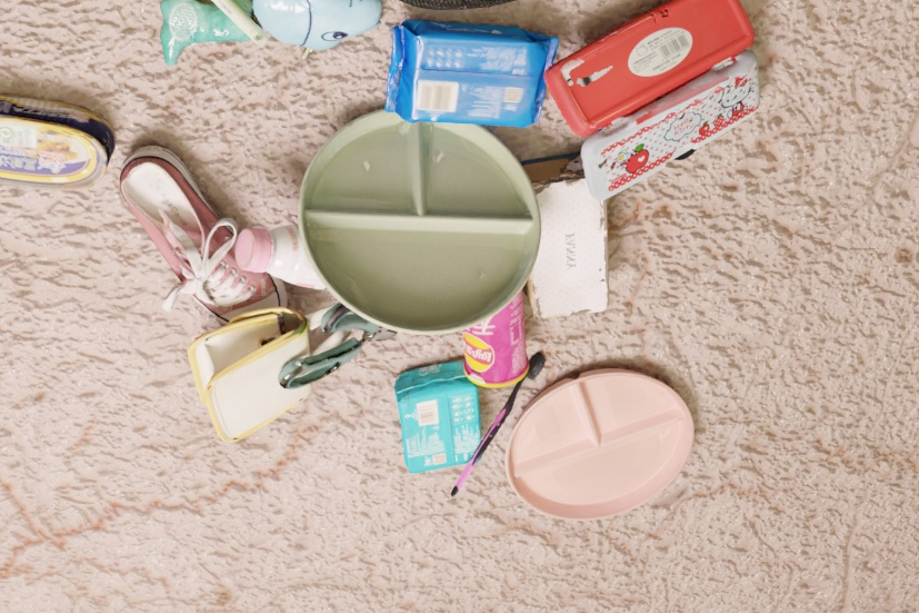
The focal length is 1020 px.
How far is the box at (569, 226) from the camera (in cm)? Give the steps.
Endpoints: (563, 154), (570, 314)
True size ≈ 16.7 cm
Apparent size = √((570 − 563)² + (314 − 154)²) = 160 px
Depth = focal length × true size ÷ apparent size = 1020 × 16.7 ÷ 160 = 106.5 cm
